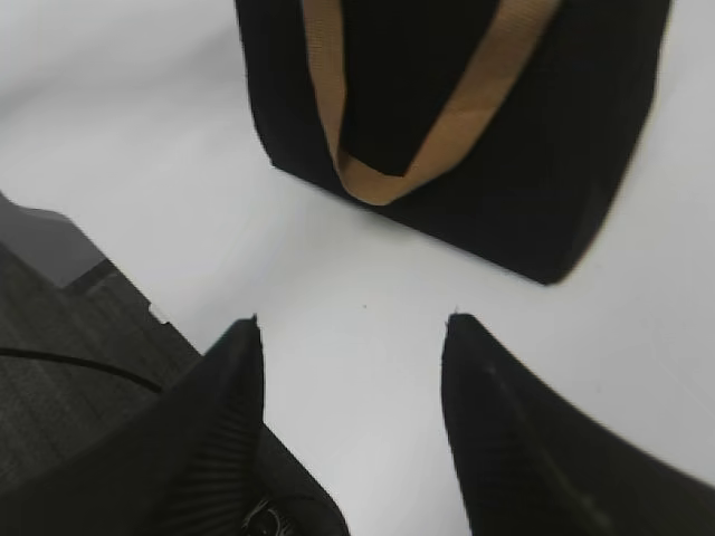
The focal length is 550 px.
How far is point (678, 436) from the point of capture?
12.13 inches

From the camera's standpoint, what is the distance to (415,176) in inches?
13.15

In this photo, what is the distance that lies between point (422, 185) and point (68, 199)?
303mm

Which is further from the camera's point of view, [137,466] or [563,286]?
[563,286]

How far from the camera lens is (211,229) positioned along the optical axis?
427 mm

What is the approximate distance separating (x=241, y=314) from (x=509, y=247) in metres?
0.188

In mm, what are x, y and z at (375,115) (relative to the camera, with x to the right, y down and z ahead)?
(10, -83, 343)

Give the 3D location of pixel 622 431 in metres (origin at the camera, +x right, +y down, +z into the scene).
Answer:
(0.149, 0.104, 0.313)

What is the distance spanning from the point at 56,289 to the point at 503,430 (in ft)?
4.842

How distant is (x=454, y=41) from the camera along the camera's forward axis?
28.8cm

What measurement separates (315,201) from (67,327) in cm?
109.7

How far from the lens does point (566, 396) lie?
1.074 ft

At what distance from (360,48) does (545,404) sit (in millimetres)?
276

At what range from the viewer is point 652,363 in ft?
1.084

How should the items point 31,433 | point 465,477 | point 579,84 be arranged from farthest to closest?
point 31,433, point 579,84, point 465,477

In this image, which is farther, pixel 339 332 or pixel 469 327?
pixel 339 332

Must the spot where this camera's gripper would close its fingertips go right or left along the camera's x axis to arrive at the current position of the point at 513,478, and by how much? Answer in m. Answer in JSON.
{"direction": "right", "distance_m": 0.023}

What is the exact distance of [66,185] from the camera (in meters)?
0.469

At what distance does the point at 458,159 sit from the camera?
322 mm

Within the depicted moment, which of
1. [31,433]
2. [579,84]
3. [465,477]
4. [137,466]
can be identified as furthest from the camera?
[31,433]

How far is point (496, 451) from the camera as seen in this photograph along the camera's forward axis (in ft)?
0.283

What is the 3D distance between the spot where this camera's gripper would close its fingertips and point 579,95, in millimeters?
209

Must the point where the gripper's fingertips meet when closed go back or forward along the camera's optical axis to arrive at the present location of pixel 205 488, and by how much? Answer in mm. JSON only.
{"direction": "back", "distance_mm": 44}

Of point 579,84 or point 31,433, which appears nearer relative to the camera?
point 579,84

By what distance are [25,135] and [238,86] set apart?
20.0 centimetres

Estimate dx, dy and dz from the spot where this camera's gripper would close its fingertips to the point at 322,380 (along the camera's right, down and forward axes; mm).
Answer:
(-23, 60, 232)

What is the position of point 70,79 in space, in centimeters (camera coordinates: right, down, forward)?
(-28.1, -16.4, 53.9)
